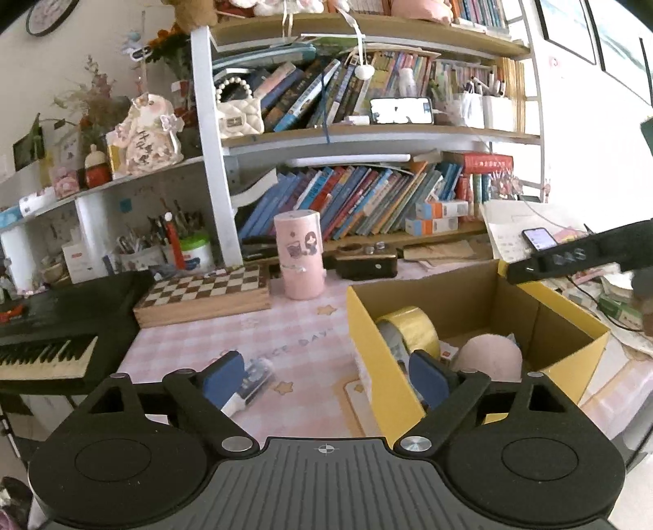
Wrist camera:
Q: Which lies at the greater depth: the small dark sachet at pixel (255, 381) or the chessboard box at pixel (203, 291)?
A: the chessboard box
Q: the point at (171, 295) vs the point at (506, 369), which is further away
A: the point at (171, 295)
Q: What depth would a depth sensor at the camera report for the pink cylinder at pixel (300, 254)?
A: 22.1 inches
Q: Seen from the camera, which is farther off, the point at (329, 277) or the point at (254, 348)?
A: the point at (329, 277)
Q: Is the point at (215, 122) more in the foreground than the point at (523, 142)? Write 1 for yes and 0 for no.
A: 1
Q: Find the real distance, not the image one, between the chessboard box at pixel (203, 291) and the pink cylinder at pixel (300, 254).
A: 8.1 inches
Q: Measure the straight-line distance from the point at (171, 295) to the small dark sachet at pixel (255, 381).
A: 12.8 inches
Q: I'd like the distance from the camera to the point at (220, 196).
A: 24.2 inches
